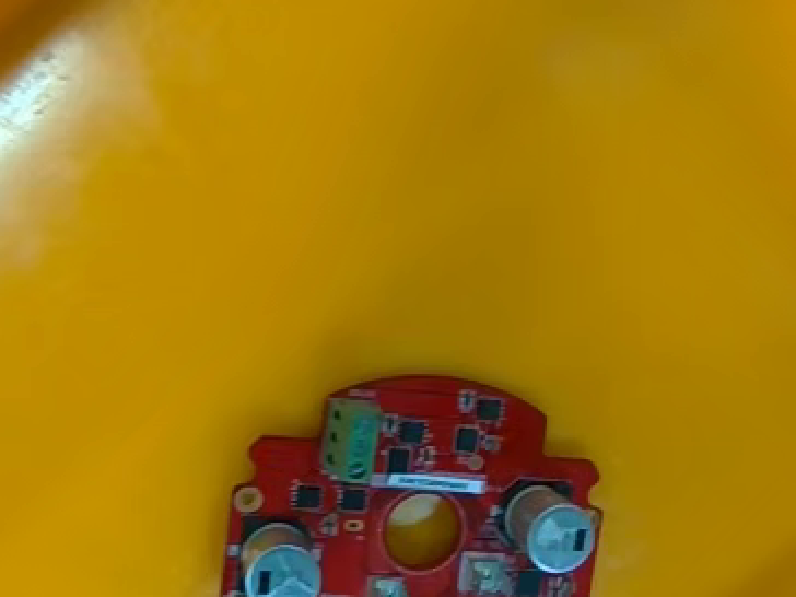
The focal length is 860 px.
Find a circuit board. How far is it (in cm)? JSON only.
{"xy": [407, 560], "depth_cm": 20.6}
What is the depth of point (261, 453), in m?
0.194
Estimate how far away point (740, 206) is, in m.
0.202
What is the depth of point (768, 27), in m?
0.192
